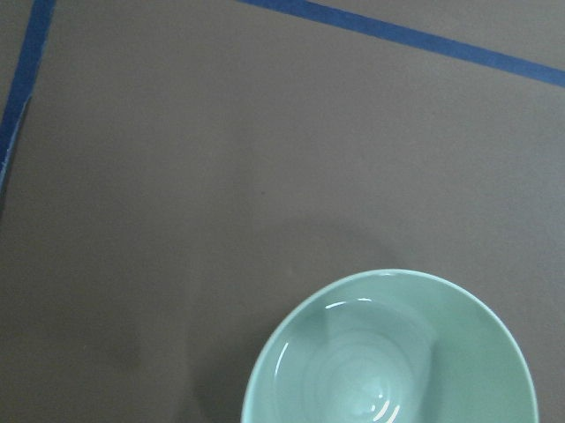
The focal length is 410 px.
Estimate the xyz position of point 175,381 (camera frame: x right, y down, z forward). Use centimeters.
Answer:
(-4.9, 7.6, 18.7)

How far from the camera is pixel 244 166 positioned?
19.5 cm

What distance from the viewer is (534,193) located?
221 mm

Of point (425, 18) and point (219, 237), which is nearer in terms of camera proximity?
point (219, 237)

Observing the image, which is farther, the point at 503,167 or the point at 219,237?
the point at 503,167

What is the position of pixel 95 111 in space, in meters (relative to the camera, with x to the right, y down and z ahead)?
(-0.087, -0.048, 0.190)

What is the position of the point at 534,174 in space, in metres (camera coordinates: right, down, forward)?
(0.136, -0.022, 0.221)

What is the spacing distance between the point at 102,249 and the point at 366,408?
0.145 meters

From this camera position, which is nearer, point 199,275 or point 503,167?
point 199,275

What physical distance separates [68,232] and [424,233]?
17.0 cm

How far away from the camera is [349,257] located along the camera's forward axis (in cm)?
20.1

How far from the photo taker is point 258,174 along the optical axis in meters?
0.196

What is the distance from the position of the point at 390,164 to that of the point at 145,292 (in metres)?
0.133

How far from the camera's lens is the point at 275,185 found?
19.7cm

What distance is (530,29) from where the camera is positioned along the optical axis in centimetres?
22.0

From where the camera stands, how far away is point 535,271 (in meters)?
0.218

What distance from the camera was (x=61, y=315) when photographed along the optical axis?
0.183 meters

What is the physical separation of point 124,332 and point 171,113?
103 mm

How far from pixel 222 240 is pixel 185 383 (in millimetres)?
68

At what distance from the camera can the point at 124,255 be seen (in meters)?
0.189

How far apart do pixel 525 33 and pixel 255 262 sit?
18.9cm
